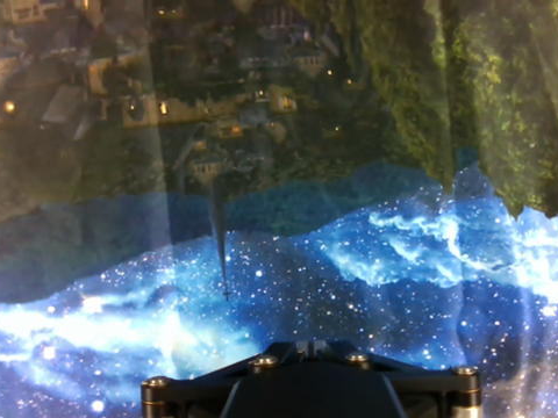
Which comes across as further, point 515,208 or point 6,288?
point 6,288

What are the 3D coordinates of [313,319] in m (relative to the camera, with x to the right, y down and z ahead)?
(0.025, 0.080, 0.375)

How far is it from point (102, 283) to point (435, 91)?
27.0cm

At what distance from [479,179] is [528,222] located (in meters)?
0.05

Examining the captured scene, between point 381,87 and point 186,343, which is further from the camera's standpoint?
point 186,343

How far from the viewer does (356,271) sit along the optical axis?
0.37 meters

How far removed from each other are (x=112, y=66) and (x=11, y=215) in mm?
126

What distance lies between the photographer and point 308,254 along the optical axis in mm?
371

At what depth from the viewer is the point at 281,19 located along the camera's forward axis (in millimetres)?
360

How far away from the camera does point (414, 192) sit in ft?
1.19

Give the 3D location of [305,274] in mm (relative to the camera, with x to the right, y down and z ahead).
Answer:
(19, 47, 373)

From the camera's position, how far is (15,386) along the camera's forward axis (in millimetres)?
393

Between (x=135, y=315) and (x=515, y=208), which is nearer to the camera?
(x=515, y=208)

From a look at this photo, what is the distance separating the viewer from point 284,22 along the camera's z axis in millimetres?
360

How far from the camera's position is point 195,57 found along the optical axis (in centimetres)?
36.5

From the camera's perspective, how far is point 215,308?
37.9cm

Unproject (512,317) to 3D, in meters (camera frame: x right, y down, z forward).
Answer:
(0.166, 0.077, 0.363)

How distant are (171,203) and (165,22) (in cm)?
12.3

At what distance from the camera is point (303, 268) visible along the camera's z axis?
37.3 cm

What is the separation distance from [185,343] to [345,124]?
193mm

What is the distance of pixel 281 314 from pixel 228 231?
0.07 m
